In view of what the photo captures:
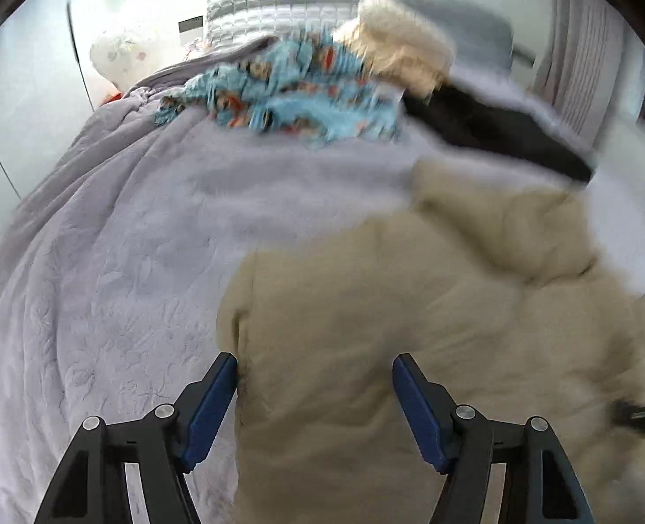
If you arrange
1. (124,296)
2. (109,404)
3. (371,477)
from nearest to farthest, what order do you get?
(371,477), (109,404), (124,296)

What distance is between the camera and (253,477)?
0.094 m

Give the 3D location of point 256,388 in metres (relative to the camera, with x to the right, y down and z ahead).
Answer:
(-0.030, 0.058, 0.113)

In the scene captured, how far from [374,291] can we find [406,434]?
0.271 ft

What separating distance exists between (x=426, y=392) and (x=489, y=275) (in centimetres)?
14.7

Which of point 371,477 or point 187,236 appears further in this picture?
point 187,236

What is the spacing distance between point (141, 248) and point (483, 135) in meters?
0.538

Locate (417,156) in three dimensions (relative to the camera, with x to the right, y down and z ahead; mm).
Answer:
(126, -143, 333)

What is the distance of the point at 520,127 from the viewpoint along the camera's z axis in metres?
0.418

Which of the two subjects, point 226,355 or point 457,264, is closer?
point 226,355

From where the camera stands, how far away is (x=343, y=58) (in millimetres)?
469

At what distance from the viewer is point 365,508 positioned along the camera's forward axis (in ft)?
0.290

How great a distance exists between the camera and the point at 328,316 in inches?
5.49

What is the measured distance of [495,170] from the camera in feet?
1.108

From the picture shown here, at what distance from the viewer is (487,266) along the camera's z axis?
0.638 feet

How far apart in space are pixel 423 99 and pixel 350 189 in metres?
0.333

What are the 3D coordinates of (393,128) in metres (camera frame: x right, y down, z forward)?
(0.110, -0.210, 0.381)

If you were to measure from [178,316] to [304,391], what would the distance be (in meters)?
0.129

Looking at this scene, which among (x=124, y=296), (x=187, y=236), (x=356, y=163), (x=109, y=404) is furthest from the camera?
(x=356, y=163)

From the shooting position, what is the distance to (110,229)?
0.834 feet

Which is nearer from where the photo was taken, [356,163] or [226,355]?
[226,355]

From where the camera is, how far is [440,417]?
0.068 metres

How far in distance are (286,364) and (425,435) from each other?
0.072 m
